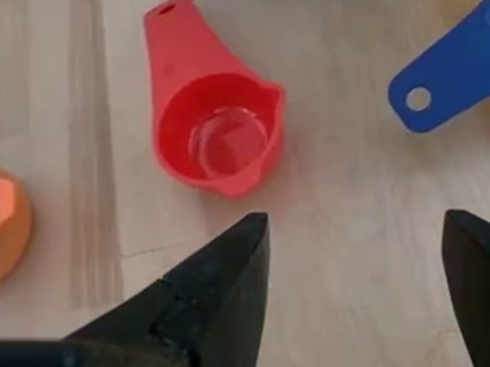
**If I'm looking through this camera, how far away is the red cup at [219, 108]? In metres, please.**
0.262 m or so.

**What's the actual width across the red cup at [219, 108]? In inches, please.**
I'd put it at 2.5 in.

